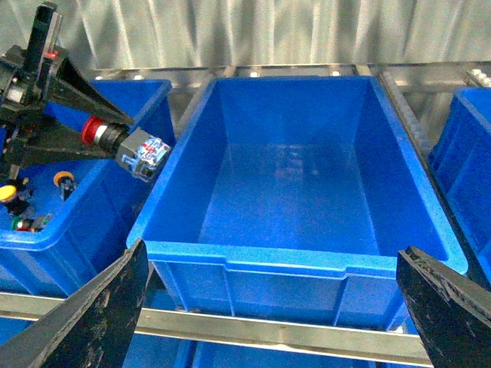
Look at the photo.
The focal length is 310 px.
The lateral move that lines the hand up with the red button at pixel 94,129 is 5.8 in to the left.
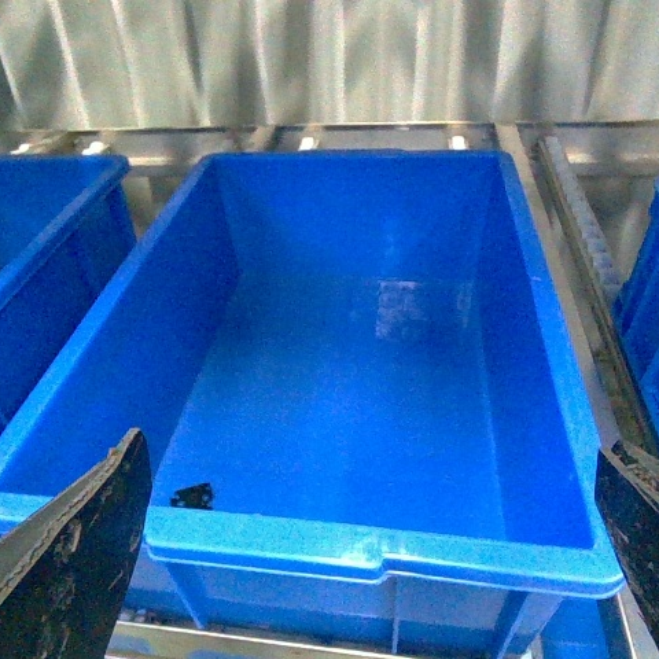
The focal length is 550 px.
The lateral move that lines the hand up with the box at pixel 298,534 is 0.9 in to the left.
